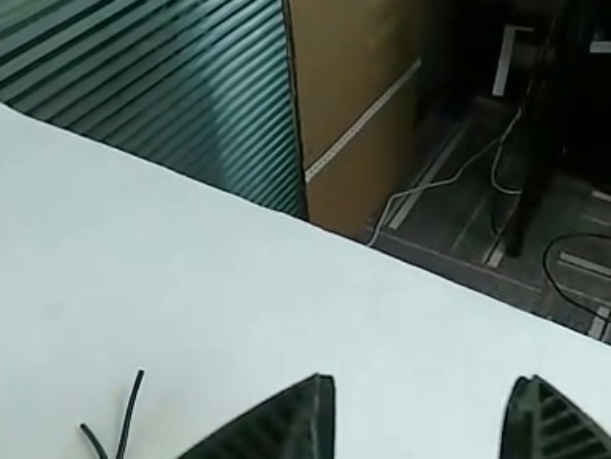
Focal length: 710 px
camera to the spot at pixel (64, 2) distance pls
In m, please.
approx. 0.831 m
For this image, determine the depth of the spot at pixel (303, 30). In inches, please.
approx. 46.5 in
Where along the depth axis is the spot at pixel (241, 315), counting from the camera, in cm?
approx. 49.3 cm
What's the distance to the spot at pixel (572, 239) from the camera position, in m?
approx. 1.470 m
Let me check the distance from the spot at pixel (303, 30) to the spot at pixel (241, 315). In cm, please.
approx. 78.6 cm
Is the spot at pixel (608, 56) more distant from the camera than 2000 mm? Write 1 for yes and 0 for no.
0
